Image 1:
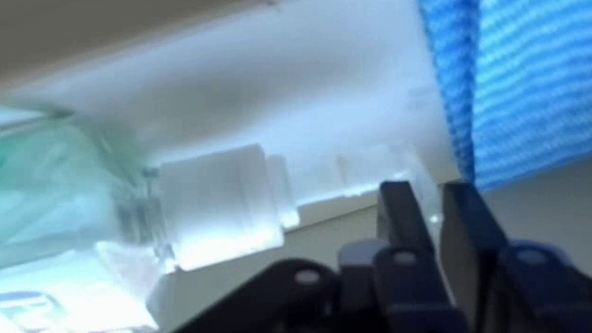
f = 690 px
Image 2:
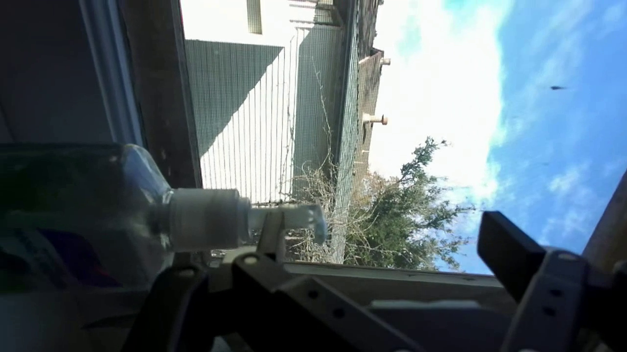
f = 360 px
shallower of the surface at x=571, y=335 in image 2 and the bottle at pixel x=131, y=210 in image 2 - the surface at x=571, y=335 in image 2
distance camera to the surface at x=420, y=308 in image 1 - 10.5 cm
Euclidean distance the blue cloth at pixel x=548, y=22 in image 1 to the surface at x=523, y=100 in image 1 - 2.8 cm
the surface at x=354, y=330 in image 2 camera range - 7.6 cm
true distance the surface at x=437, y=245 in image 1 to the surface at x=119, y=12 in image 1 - 9.4 cm
